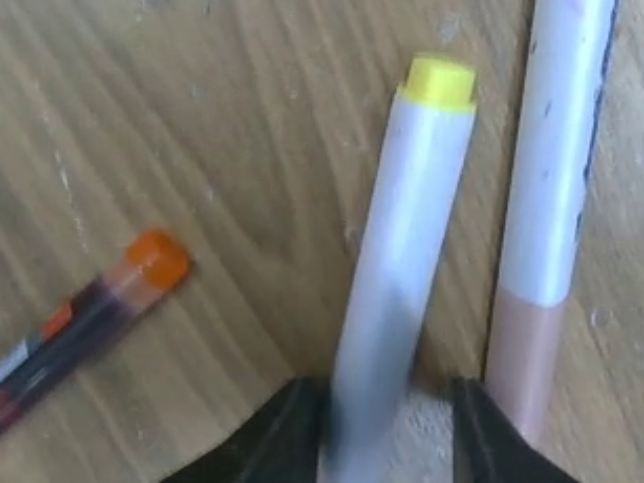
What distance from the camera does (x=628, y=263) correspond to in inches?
5.61

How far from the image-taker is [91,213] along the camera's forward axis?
0.142 meters

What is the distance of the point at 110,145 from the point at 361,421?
2.43 inches

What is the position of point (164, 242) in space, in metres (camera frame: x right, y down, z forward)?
(-0.026, 0.000, 0.141)

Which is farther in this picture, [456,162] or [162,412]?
[162,412]

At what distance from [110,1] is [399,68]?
45mm

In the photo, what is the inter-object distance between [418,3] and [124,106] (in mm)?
49

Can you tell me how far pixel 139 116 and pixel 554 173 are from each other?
0.067m

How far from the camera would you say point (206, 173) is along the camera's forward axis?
0.457 feet

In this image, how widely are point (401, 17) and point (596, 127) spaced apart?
1.40 inches

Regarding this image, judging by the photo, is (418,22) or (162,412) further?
(162,412)

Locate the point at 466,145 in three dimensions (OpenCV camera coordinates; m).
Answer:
(0.023, -0.015, 0.132)

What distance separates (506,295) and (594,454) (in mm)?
42

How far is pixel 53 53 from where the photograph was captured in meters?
0.134

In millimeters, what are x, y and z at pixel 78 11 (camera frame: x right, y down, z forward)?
(-37, -35, 132)

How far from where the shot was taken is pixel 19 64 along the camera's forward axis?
0.442 feet

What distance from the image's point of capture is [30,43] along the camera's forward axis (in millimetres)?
134

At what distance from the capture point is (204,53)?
133mm

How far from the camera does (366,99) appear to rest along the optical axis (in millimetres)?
135

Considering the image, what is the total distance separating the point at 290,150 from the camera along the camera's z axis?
13.8 cm
